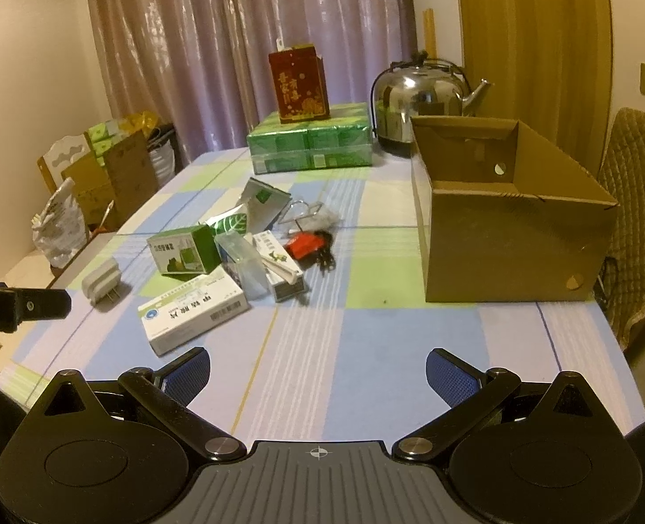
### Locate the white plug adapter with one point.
(102, 286)

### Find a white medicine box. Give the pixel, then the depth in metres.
(194, 315), 0.33m

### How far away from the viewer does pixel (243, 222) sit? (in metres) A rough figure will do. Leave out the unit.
0.47

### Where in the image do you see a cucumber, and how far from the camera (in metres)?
Not in frame.

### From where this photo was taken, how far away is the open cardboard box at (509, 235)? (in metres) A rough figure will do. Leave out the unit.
0.28

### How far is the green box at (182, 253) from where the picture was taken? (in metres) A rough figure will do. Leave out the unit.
0.39

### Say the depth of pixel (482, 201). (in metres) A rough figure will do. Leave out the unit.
0.26

